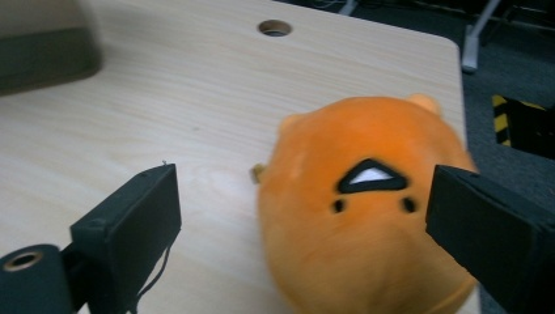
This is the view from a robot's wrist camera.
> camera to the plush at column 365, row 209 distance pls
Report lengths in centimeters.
9.9 centimeters.
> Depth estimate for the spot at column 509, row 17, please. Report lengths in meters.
1.750 meters.
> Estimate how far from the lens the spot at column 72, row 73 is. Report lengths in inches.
12.3 inches.
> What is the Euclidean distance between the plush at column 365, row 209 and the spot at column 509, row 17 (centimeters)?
234.2 centimeters.
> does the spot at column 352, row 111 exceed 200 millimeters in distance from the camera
No.
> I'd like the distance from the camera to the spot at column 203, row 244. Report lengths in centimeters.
20.6 centimeters.
